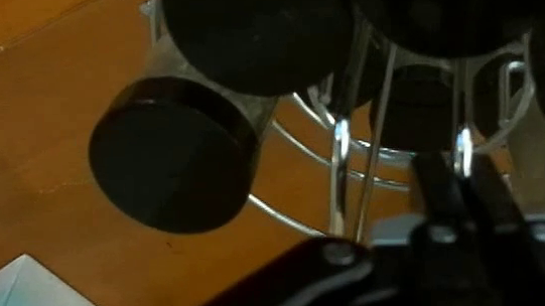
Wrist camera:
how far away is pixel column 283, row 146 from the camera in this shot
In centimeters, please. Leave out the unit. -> 46.3
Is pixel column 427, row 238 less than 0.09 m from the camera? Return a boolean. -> false
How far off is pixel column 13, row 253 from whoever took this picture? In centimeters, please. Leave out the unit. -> 54.9
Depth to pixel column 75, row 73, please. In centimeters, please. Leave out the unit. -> 45.6
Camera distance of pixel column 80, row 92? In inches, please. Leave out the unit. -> 18.2
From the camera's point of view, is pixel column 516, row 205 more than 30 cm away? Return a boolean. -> false
